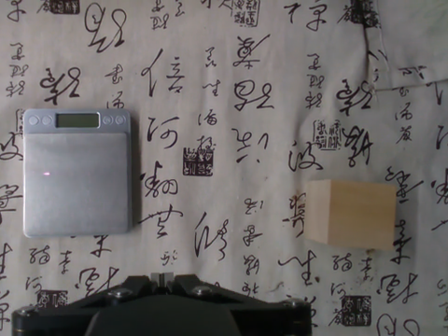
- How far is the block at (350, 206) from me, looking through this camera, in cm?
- 37.4 centimeters.
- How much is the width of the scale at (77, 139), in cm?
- 10.2 centimeters.
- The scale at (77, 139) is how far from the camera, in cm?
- 41.1 centimeters.
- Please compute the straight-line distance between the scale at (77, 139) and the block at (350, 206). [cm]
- 26.1 centimeters.
